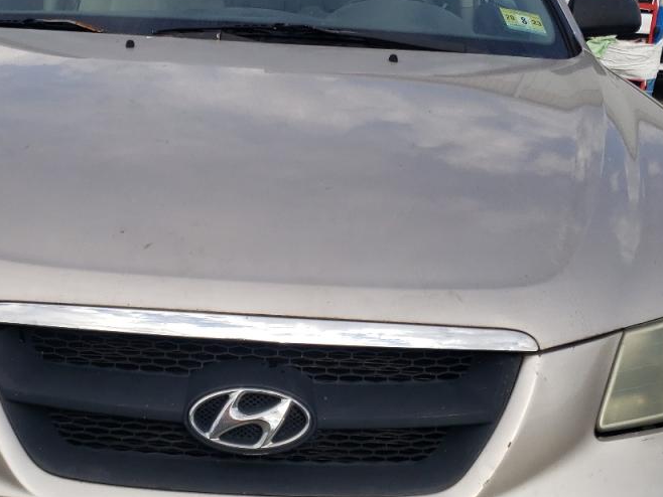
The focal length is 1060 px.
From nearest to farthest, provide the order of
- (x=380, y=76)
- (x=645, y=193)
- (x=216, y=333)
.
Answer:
(x=216, y=333) → (x=645, y=193) → (x=380, y=76)

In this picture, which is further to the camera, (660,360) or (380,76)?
(380,76)

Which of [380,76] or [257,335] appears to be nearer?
[257,335]

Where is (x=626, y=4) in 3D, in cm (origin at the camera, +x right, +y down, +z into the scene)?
(77, -64, 284)

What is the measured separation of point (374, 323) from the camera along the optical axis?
4.42 ft

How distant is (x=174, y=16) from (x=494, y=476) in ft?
4.61

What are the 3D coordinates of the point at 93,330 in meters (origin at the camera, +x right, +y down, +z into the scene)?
(-0.30, 0.10, 1.32)

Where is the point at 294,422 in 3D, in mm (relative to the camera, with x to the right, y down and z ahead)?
(-47, 219, 1339)

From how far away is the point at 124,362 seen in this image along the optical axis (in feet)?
4.48

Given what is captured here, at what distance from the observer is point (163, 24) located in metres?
2.32

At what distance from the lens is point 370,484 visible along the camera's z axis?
1.35m

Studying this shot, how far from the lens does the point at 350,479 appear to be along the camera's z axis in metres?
1.35

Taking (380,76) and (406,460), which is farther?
(380,76)

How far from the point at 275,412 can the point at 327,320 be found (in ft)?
0.44

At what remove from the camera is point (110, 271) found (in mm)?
1356

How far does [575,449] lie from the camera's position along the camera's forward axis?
4.57 ft

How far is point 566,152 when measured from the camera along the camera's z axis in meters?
1.82

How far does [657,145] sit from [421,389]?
0.83 m

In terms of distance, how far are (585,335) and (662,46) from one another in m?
6.91

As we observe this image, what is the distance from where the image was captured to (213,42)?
7.39ft

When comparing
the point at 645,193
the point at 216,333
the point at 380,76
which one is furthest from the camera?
the point at 380,76

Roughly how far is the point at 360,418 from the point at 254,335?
6.8 inches

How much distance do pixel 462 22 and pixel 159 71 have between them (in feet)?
2.68
